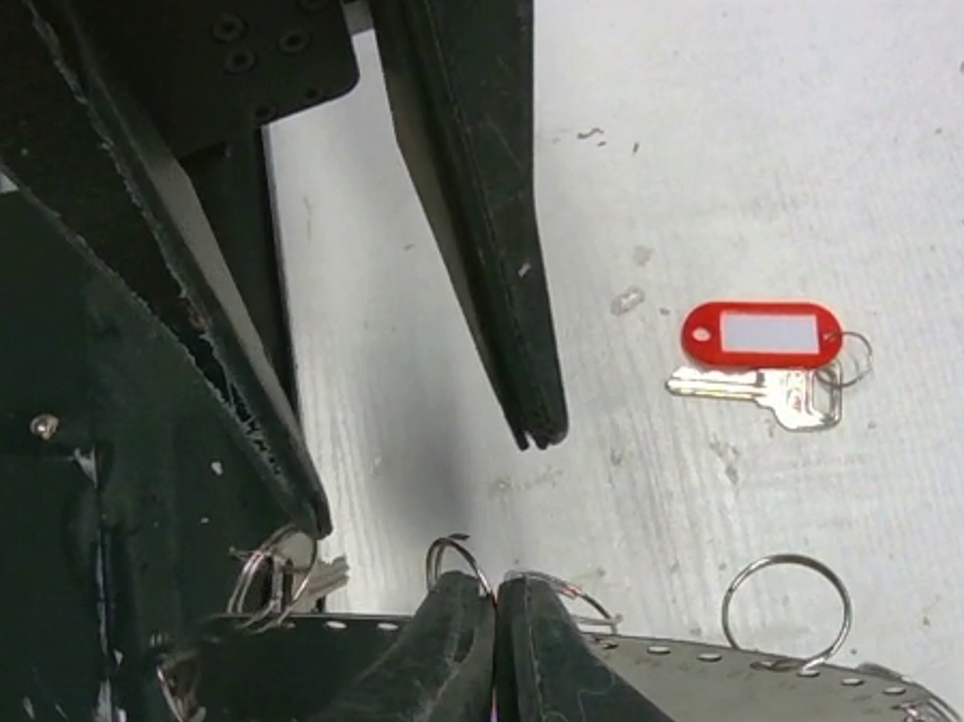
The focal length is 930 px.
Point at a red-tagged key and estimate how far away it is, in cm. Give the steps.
Pixel: (755, 335)
Endpoints: (682, 333), (842, 337)
Span in pixels = √((842 - 682)² + (337 - 333)²) = 160 px
Actual span ≈ 5.0 cm
Distance from the camera = focal length · actual span / span in pixels = 930 · 5.0 / 160 = 29.1 cm
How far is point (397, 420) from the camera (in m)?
0.29
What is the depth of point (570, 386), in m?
0.29
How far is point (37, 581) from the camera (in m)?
0.28
